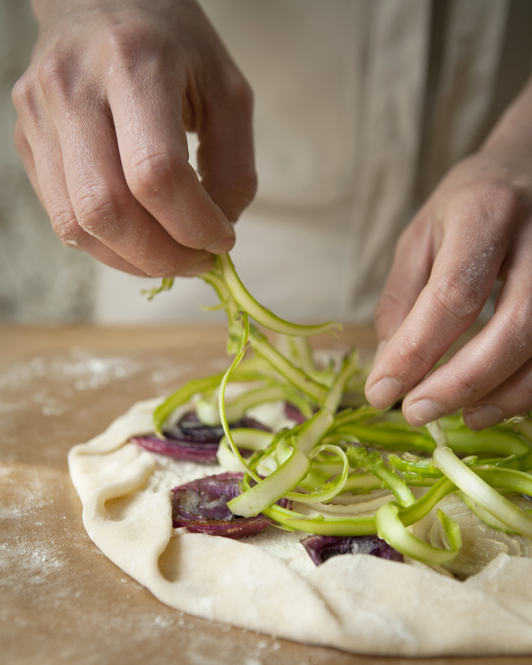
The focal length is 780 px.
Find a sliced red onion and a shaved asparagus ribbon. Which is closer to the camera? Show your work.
Sliced red onion: pixel (193, 439), depth: about 28.8 cm
Shaved asparagus ribbon: pixel (262, 311), depth: about 25.6 cm
Comparison: 25.6 < 28.8
Answer: shaved asparagus ribbon
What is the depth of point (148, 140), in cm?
21.6
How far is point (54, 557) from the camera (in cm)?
23.1
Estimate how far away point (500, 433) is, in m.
0.260
